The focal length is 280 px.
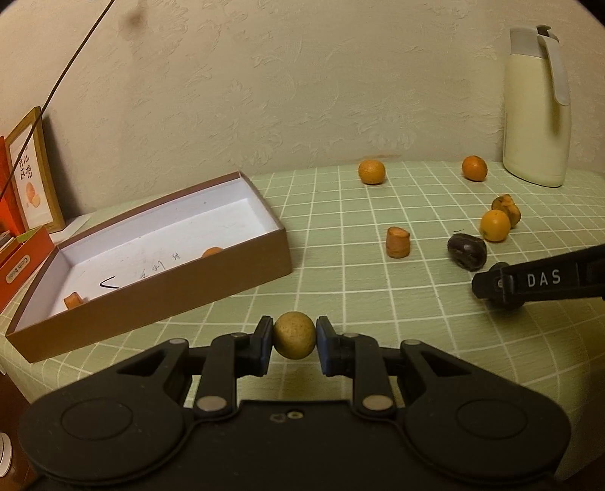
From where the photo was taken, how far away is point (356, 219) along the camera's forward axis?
31.7 centimetres

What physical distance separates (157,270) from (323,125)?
362 mm

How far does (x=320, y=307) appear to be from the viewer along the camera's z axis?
0.215 meters

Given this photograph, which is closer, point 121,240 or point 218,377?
point 218,377

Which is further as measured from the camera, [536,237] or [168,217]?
[168,217]

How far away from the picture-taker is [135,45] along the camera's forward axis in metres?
0.372

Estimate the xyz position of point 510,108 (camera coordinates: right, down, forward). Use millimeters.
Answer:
(355, -244, 315)

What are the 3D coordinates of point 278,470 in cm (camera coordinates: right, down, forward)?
(-0.3, 4.0, 4.1)

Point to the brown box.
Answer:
[159,272]

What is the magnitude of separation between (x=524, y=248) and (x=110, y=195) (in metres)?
0.793

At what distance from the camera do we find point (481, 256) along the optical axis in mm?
204

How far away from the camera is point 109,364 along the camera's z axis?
18.9 cm

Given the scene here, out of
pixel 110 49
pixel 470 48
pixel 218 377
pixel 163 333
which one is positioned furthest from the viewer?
pixel 110 49

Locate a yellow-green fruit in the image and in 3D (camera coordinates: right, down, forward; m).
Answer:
(294, 340), at (-0.001, 0.041, 0.132)

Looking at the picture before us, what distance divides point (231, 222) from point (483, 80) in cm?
51.2

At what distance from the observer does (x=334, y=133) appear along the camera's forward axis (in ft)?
1.524

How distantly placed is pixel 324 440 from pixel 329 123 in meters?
0.492

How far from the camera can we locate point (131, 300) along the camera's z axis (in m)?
0.207

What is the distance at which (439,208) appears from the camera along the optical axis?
0.309m

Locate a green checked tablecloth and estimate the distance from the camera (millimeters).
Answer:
(378, 295), 215 millimeters
